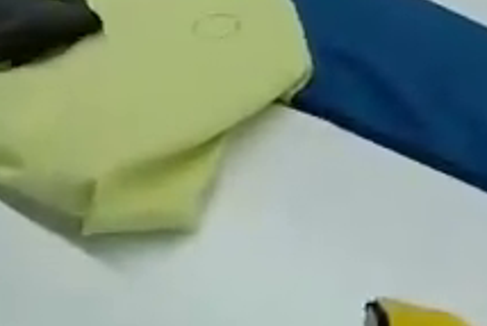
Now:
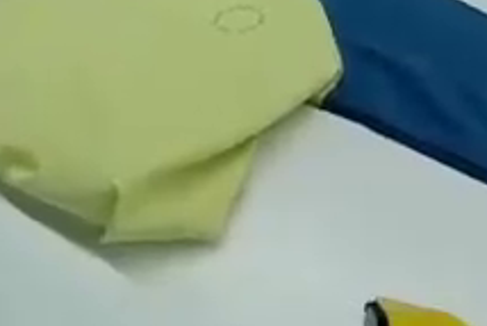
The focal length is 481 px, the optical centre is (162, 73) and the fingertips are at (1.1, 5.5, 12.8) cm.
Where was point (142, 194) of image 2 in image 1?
[119, 188]
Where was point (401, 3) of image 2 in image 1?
[374, 6]
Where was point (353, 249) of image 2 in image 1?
[326, 241]
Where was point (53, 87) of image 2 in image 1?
[40, 93]
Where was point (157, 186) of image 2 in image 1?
[133, 180]
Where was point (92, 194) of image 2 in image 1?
[72, 189]
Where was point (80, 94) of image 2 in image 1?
[65, 99]
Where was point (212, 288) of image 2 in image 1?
[190, 278]
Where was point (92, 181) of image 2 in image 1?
[73, 177]
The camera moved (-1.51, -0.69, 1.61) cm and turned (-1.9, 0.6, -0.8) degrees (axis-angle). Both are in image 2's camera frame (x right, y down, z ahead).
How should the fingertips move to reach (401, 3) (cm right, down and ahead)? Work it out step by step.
Same point in image 1: (374, 6)
Lens distortion: too large to triangulate
Estimated depth ~ 29.0 cm
Right of the camera ~ 15.9 cm
Down from the camera ~ -4.6 cm
Offset = (right, down, depth) - fingertips = (15.9, -4.6, 29.0) - (1.1, 5.5, 12.8) = (14.8, -10.1, 16.2) cm
Is that point where the fingertips would close? no
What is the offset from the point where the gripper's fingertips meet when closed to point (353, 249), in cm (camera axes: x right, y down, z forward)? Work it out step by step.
Same point in image 1: (326, 241)
Lens distortion: too large to triangulate
Estimated depth ~ 17.8 cm
Right of the camera ~ 7.9 cm
Down from the camera ~ 7.3 cm
Offset = (right, down, depth) - fingertips = (7.9, 7.3, 17.8) - (1.1, 5.5, 12.8) = (6.8, 1.8, 5.0) cm
Is that point where the fingertips would close? no
